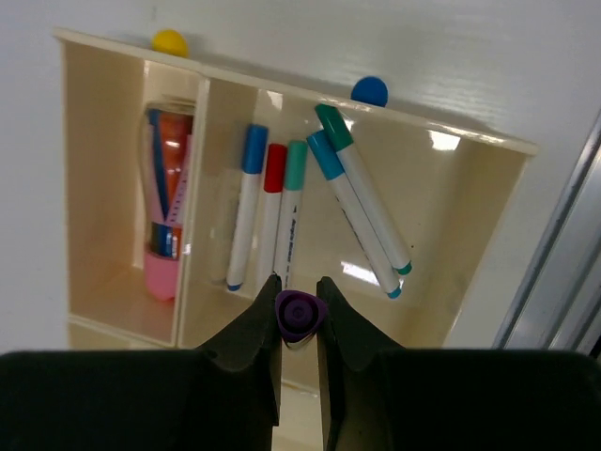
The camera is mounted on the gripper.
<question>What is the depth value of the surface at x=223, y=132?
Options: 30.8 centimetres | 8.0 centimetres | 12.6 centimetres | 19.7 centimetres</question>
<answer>19.7 centimetres</answer>
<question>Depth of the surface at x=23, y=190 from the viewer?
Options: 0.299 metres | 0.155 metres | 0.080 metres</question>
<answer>0.299 metres</answer>
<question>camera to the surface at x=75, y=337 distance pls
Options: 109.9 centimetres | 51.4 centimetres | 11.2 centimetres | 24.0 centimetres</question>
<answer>24.0 centimetres</answer>
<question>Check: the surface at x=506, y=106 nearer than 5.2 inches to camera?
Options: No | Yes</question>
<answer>No</answer>
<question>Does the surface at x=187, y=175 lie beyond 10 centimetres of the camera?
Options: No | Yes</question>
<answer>Yes</answer>
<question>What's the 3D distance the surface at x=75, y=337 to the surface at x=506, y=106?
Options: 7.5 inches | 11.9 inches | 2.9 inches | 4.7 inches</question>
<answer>11.9 inches</answer>
